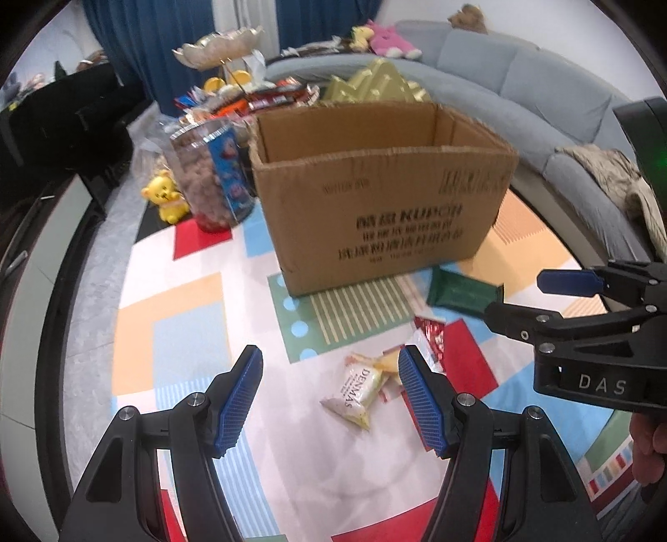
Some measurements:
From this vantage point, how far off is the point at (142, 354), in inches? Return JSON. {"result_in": 9.3}
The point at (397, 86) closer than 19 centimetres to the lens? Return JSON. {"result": false}
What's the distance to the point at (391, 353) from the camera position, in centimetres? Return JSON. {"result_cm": 22.5}
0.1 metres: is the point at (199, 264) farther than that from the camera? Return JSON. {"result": true}
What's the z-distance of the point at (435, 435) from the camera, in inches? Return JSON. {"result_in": 2.7}
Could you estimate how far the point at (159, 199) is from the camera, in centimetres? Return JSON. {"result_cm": 32.1}
